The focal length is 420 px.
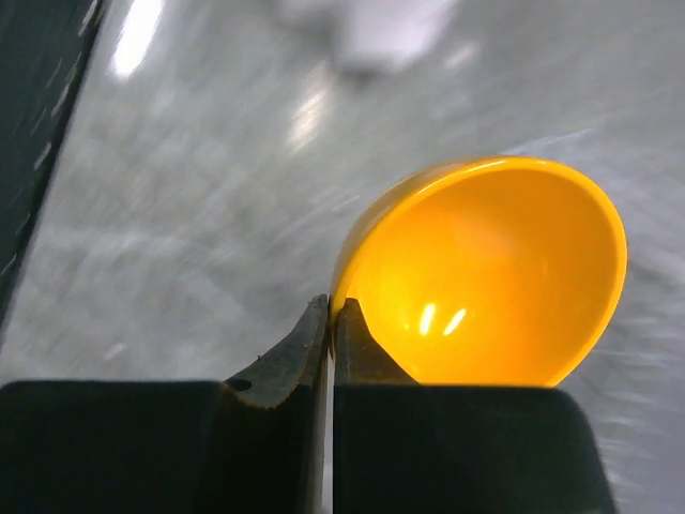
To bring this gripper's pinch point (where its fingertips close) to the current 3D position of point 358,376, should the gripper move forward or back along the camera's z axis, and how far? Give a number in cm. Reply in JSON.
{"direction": "back", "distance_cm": 6.9}

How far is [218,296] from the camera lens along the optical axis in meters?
0.34

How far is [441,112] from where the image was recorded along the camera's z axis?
35.7 centimetres

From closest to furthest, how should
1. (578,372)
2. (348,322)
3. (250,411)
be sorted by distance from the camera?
(250,411) < (348,322) < (578,372)

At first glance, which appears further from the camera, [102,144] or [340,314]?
[102,144]

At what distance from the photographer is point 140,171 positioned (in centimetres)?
29.8

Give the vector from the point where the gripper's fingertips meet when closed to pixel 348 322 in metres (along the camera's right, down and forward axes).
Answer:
(0.005, 0.000, -0.035)

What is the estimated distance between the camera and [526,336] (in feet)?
0.57

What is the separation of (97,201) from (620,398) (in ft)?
1.97

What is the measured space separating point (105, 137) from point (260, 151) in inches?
4.15

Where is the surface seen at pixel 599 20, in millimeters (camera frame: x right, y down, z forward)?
(230, -216, 384)

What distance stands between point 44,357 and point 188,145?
0.19m

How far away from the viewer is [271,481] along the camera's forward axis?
0.05 metres

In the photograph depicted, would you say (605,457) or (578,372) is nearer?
(578,372)

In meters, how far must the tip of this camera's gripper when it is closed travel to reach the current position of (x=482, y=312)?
0.07

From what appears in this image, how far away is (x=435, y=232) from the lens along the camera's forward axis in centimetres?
17.3

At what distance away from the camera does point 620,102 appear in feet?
1.35

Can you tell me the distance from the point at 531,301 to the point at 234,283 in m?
0.23

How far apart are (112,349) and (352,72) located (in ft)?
0.93

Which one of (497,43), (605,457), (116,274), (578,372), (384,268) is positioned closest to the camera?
(384,268)

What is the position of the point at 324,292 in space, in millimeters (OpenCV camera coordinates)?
(-22, 33, 364)

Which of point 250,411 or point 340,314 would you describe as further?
point 340,314

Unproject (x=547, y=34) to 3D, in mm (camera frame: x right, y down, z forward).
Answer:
(175, -196, 370)

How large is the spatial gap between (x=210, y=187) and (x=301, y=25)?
0.451ft

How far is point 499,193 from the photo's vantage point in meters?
0.15

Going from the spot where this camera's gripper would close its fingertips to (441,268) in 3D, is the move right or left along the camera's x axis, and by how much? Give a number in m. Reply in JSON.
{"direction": "right", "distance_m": 0.044}

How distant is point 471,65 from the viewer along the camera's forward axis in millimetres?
356
